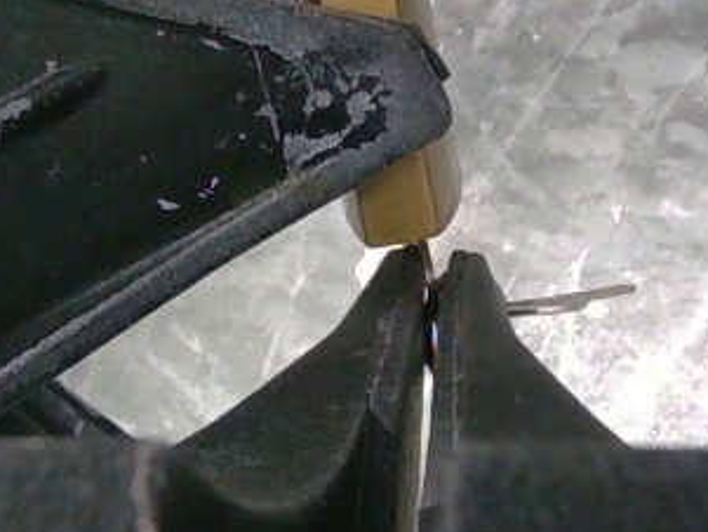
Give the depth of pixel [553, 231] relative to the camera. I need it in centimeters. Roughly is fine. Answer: 30 cm
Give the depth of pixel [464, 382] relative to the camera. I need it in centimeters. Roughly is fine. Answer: 9 cm
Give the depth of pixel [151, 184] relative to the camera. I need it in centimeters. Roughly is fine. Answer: 11 cm
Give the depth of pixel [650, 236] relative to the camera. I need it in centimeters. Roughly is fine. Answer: 28 cm
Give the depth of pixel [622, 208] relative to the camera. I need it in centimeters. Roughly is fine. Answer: 28 cm
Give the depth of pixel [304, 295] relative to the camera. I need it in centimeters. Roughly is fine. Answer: 37 cm
